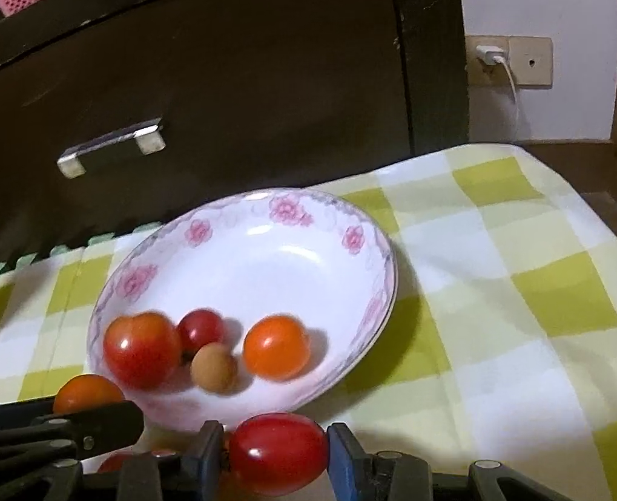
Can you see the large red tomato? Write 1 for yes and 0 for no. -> 1
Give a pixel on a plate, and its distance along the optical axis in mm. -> [258, 276], 292 mm
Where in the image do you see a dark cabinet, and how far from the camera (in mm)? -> [207, 77], 308 mm
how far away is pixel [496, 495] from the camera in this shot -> 70 mm
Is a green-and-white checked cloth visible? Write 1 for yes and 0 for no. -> 1
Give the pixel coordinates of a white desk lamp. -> I can't tell, because I don't see any white desk lamp.
